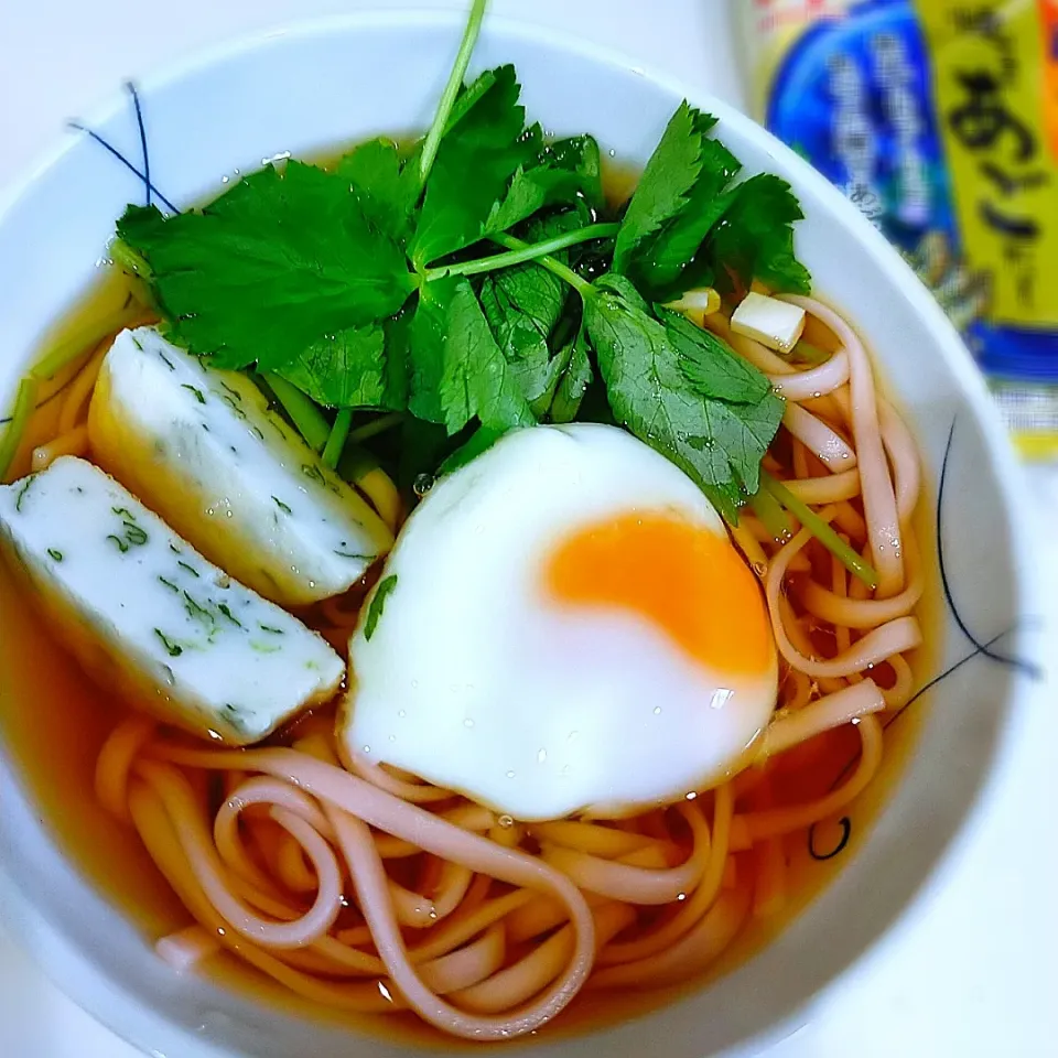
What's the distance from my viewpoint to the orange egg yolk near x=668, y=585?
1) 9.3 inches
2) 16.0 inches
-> 1) 9.3 inches
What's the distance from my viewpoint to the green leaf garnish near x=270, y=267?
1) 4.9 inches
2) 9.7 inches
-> 2) 9.7 inches
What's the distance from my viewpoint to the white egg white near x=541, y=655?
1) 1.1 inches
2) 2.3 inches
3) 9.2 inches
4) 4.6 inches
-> 3) 9.2 inches
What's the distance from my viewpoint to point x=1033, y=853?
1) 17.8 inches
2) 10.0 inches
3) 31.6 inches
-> 2) 10.0 inches
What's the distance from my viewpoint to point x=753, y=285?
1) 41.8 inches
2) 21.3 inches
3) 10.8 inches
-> 3) 10.8 inches
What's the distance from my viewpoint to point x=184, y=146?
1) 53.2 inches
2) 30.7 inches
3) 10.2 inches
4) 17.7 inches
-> 3) 10.2 inches
